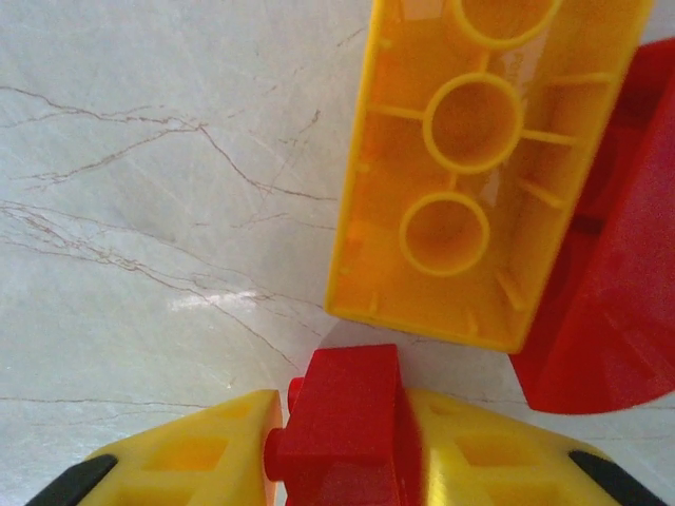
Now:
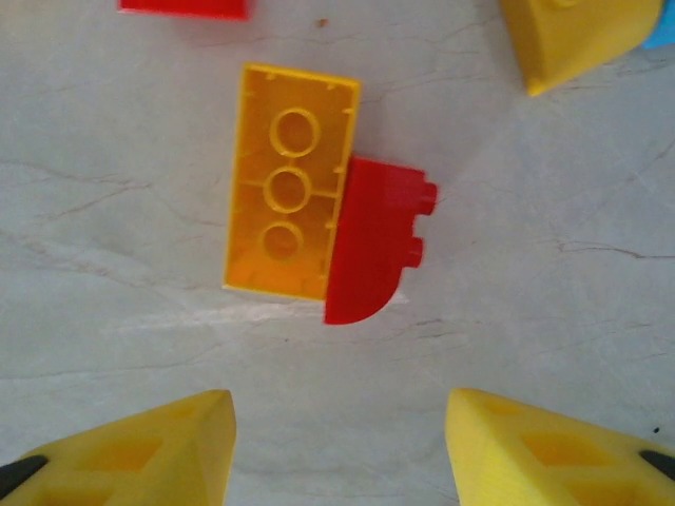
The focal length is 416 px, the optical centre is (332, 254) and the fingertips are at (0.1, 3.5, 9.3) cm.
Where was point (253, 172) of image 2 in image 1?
[401, 88]
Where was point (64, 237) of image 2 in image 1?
[77, 209]
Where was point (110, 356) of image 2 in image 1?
[142, 385]
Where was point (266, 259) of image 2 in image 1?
[410, 265]
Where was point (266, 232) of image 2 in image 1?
[416, 211]
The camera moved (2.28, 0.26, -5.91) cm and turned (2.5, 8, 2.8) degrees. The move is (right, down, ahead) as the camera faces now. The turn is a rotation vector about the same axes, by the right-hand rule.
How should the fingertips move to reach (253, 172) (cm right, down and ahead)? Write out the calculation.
Match in image 1: (401, 88)
Lens distortion: small
Without the rotation = (401, 88) rotated by (-2.5, -8, -2.8) degrees = (334, 109)
Parallax in x = 334 - 253 = 81 px
Pixels from centre = 334 - 332 = 2 px
Depth = (focal length * move right - pixels from centre * move ahead) / parallax = (416 * 2.28 - 2 * (-5.91)) / 81 = (948.48 - (-11.82)) / 81 = 960.3 / 81 = 11.9 cm
Right of the camera = (x - centre x) * depth / focal length = (253 - 332) * 11.9 / 416 = -2.3 cm
Down from the camera = (y - centre y) * depth / focal length = (172 - 254) * 11.9 / 416 = -2.3 cm
Offset = (right, down, depth) - fingertips = (-2.3, -2.3, 11.9) - (0.1, 3.5, 9.3) = (-2.4, -5.8, 2.6) cm
Between the fingers? no
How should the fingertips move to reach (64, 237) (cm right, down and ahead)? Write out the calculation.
Match in image 1: (77, 209)
Lens distortion: small
Without the rotation = (77, 209) rotated by (-2.5, -8, -2.8) degrees = (-12, 239)
Parallax in x = -12 - 64 = -76 px
Pixels from centre = -12 - 332 = -344 px
Depth = (focal length * move right - pixels from centre * move ahead) / parallax = (416 * 2.28 - (-344) * (-5.91)) / (-76) = (948.48 - 2033.04) / (-76) = -1084.56 / (-76) = 14.3 cm
Right of the camera: about -9.4 cm
Down from the camera: about -0.6 cm
Offset = (right, down, depth) - fingertips = (-9.4, -0.6, 14.3) - (0.1, 3.5, 9.3) = (-9.5, -4.1, 5.0) cm
Between the fingers? no
